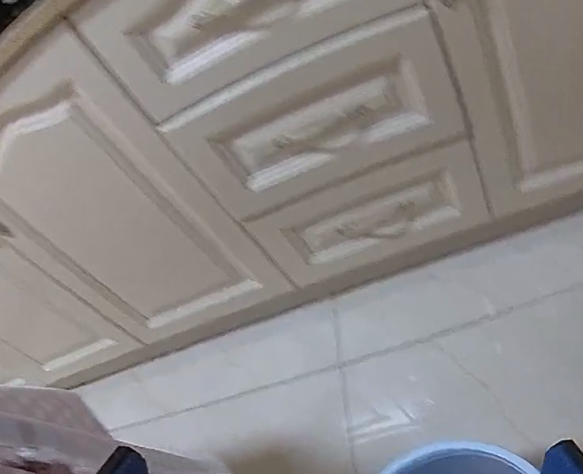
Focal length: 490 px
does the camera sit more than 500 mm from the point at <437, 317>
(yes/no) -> Yes
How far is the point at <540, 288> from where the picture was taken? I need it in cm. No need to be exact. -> Roughly 82 cm.
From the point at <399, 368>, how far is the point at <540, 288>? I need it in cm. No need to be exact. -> Approximately 31 cm.
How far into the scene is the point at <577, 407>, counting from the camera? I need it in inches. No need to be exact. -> Around 26 in.
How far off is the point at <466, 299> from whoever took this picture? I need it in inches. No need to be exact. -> 35 in from the camera.
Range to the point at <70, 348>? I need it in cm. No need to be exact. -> Estimated at 111 cm.
